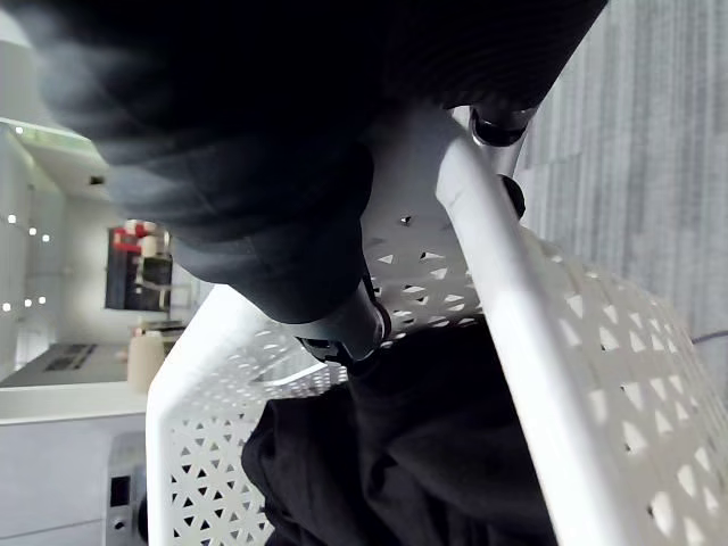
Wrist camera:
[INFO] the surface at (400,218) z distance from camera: 3.4 in
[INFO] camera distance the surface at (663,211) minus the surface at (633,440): 19.7 in
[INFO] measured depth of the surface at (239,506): 8.5 in
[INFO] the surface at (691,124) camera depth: 21.3 in
